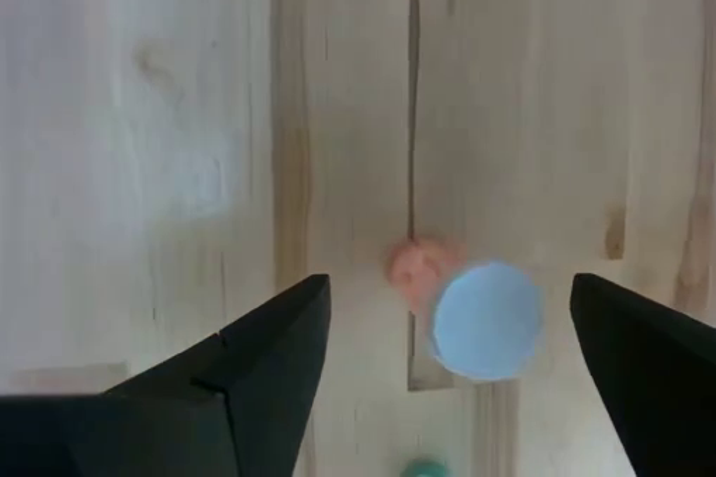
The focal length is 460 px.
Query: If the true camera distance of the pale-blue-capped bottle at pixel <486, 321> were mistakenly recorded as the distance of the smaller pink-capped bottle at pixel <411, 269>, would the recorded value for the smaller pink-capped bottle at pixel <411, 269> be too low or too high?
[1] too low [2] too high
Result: [1]
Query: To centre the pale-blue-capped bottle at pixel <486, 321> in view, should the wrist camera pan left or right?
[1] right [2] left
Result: [1]
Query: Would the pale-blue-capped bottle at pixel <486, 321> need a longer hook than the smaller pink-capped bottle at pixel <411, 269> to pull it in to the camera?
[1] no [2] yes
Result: [1]
